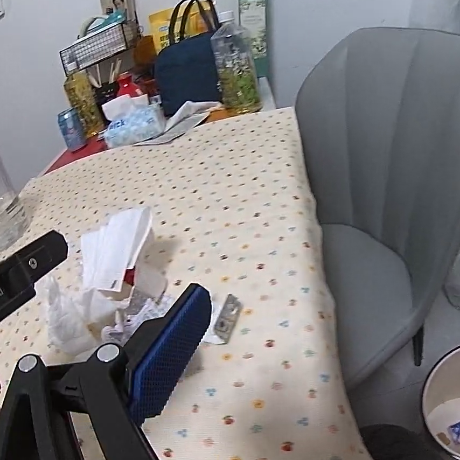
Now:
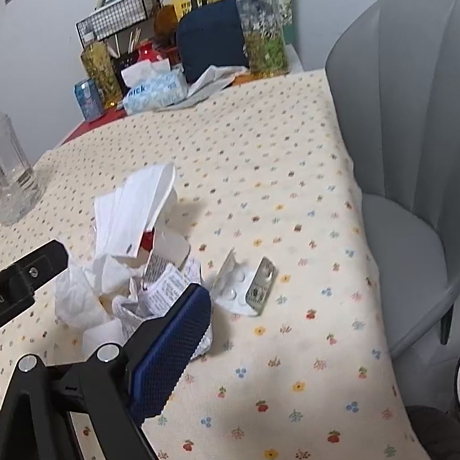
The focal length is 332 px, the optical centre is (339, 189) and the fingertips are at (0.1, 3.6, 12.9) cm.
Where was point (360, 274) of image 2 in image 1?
[313, 308]
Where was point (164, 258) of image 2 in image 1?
[144, 293]
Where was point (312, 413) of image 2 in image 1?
[269, 427]
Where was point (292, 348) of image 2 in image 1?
[253, 372]
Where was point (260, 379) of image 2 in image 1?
[227, 397]
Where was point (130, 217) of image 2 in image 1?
[113, 255]
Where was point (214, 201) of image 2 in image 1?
[188, 239]
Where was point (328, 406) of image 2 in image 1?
[283, 421]
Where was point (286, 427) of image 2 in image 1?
[248, 438]
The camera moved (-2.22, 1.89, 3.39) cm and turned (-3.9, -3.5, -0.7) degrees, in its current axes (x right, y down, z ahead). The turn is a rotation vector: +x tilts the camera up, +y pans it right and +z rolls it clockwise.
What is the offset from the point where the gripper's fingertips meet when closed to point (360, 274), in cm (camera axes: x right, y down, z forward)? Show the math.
Same point in image 1: (313, 308)
Lens distortion: small
Without the rotation = (313, 308) rotated by (3.9, 3.5, 0.7) degrees = (332, 283)
Disparity in x = 332 − 360 = -28 px
Pixels from centre = 332 − 339 = -7 px
Depth = (focal length × move right − pixels from centre × move ahead) / disparity = (332 × (-2.22) − (-7) × 3.39) / (-28) = (-737.04 − (-23.73)) / (-28) = -713.31 / (-28) = 25.5 cm
Right of the camera ≈ 1.6 cm
Down from the camera ≈ 6.7 cm
From the fingertips = (right, down, depth) − fingertips = (1.6, 6.7, 25.5) − (0.1, 3.6, 12.9) = (1.5, 3.1, 12.6) cm
Would the fingertips close on that exact spot? no
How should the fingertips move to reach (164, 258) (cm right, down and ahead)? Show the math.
Same point in image 1: (144, 293)
Lens distortion: too large to triangulate
Estimated depth ≈ 24.2 cm
Right of the camera ≈ -14.5 cm
Down from the camera ≈ 5.7 cm
From the fingertips = (right, down, depth) − fingertips = (-14.5, 5.7, 24.2) − (0.1, 3.6, 12.9) = (-14.6, 2.1, 11.3) cm
Would the fingertips close on that exact spot? no
